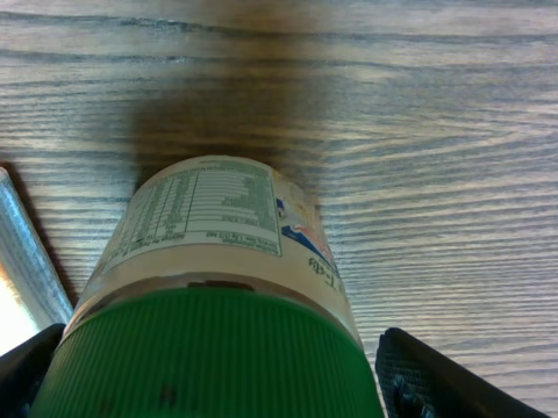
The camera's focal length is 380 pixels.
Question: TCP to the pale printed label near (x=209, y=221), side/vertical/depth components, in meters?
Answer: 0.004 to the left, 0.033 up, 0.004 forward

Question: How much space is there between your fingertips and the lid near (x=209, y=360), in meters?
Answer: 0.040

